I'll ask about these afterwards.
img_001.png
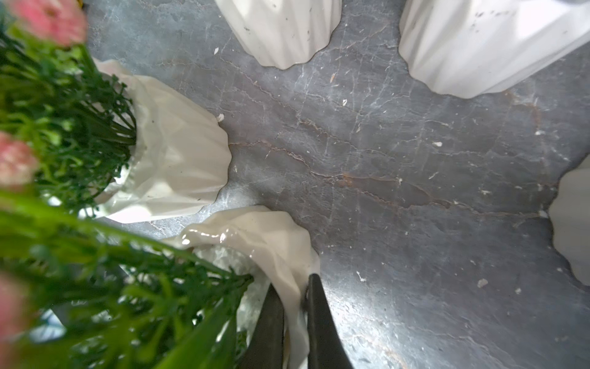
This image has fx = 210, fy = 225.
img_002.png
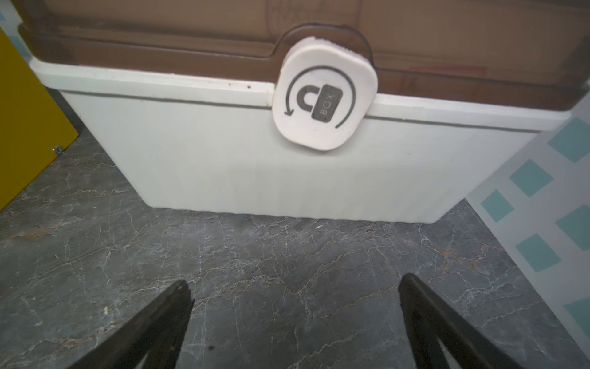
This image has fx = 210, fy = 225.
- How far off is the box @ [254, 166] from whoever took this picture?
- roughly 0.159 m
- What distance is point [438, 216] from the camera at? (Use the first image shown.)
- roughly 0.141 m
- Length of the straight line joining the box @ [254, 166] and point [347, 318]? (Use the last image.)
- roughly 0.134 m
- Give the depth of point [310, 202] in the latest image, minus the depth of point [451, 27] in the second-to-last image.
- 0.088 m
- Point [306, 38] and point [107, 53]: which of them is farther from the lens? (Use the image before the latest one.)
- point [107, 53]
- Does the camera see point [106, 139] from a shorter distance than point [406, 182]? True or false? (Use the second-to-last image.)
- true
